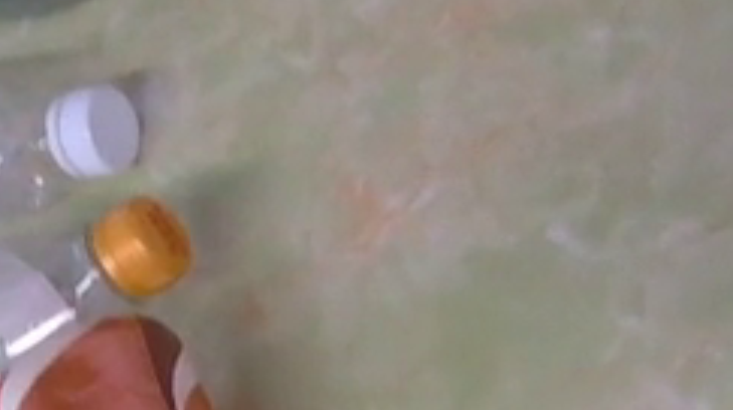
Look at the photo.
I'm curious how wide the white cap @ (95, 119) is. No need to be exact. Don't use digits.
three centimetres
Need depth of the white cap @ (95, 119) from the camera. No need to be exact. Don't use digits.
forty-one centimetres
